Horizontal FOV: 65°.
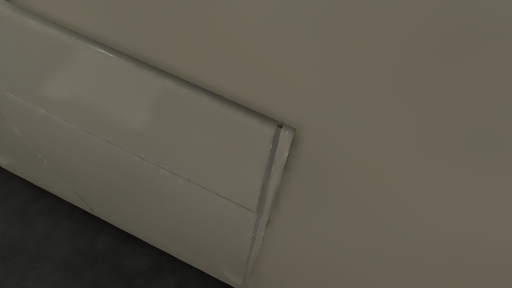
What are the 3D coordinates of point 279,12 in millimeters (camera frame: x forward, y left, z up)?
(142, -8, 46)

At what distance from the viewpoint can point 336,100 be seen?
0.550 feet

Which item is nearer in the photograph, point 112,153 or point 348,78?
point 348,78

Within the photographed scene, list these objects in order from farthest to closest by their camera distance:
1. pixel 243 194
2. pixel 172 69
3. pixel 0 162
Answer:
pixel 0 162 > pixel 243 194 > pixel 172 69

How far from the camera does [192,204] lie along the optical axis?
0.385 m

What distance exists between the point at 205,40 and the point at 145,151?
16.5 cm

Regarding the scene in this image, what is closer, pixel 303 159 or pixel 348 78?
pixel 348 78

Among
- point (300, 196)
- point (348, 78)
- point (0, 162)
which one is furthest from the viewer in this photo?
point (0, 162)

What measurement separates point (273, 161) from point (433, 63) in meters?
0.120

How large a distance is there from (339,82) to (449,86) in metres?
0.040

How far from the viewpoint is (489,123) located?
0.140 m

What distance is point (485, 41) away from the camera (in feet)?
0.379

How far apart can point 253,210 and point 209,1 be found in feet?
0.642

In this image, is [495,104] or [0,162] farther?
[0,162]

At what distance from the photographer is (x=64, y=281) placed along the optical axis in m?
0.712

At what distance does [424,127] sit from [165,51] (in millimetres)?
122

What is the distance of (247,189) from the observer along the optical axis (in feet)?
0.933

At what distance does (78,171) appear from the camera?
49.7 centimetres

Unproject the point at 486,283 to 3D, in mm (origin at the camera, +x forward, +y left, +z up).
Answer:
(248, -142, -86)

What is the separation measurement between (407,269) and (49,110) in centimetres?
31.2

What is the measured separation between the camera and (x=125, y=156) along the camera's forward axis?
13.91 inches

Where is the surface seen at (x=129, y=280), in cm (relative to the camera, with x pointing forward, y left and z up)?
(71.9, 22.6, -24.4)

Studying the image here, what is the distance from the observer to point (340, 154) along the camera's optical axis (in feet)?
0.660
